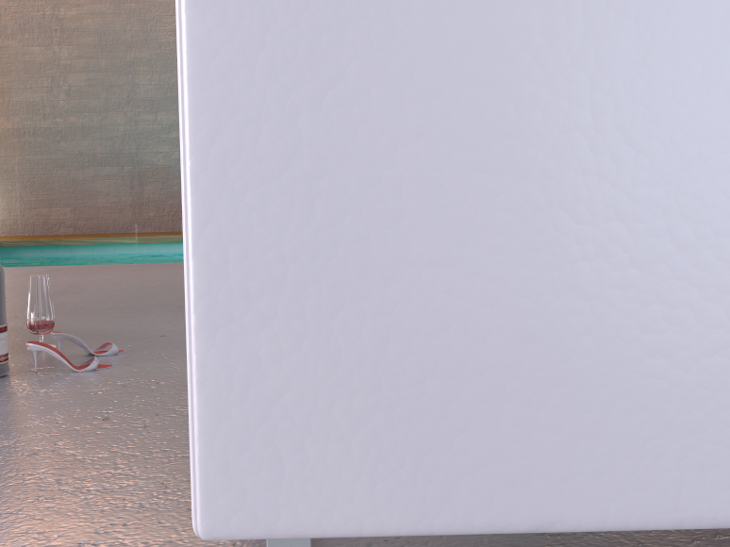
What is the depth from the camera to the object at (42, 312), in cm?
266.7
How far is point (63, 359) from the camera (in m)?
2.279
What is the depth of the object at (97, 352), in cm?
251.3
